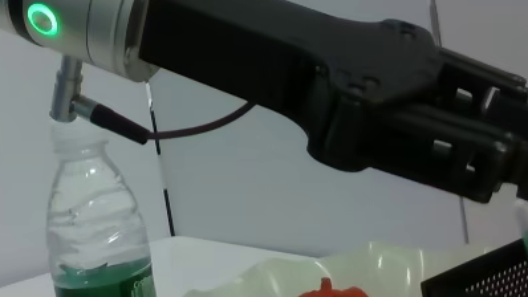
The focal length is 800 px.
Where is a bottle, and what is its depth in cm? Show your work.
Position in the image: (98, 251)
Endpoints: (53, 278), (150, 263)
Span in pixels = sqrt((150 - 53)^2 + (278 - 263)^2) = 98 px
True span: about 5.7 cm
Distance = focal length * true span / span in pixels = 800 * 5.7 / 98 = 46.5 cm
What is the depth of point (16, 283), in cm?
84.9
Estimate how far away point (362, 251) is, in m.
0.54
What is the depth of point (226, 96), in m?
0.83
